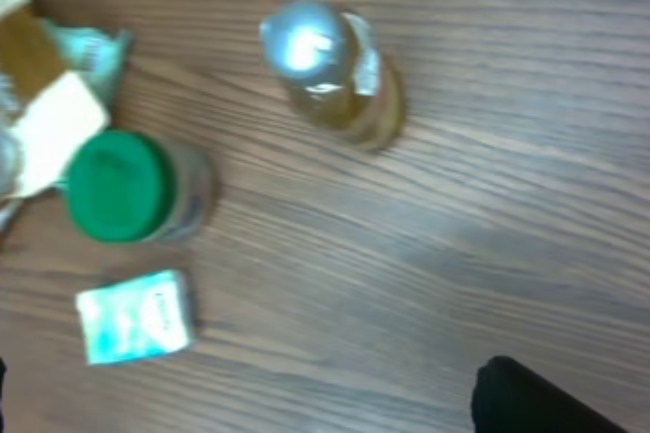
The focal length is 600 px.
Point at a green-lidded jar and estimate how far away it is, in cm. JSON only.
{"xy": [138, 177], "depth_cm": 34.1}
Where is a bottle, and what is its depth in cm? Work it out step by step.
Position in the image: (338, 77)
Edges: (291, 101), (376, 50)
Apparent size = √((376 - 291)² + (101 - 50)²) = 99 px
True size ≈ 4.2 cm
Distance = focal length · true size / apparent size = 600 · 4.2 / 99 = 25.5 cm
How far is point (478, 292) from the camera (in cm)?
35.2
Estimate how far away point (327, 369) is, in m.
0.38
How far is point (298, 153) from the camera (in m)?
0.40
